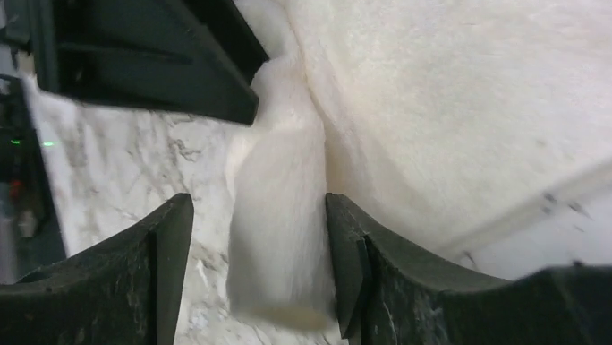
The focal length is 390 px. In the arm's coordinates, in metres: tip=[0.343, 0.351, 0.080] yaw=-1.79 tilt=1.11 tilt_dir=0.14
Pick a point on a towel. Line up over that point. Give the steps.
Towel: pixel (454, 81)
Spot straight below the gripper: (268, 200)
Gap right in the picture ≈ 0.064 m
Gap up in the picture ≈ 0.047 m
Picture right, in the arm's axes = (cos(yaw), sin(yaw)) = (cos(-1.79), sin(-1.79)) = (-0.217, -0.976)
Picture up, in the arm's axes = (-sin(yaw), cos(yaw)) = (0.976, -0.217)
Move = gap right * picture right + gap up * picture up = 0.064 * (-0.217, -0.976) + 0.047 * (0.976, -0.217) = (0.032, -0.073) m
Target = tip + move = (0.343, 0.351) + (0.032, -0.073) = (0.375, 0.278) m
Length of the move = sqrt(0.032^2 + (-0.073)^2) = 0.080 m
Lined up before moving (within 0.02 m)? 0.080 >= 0.02, so no
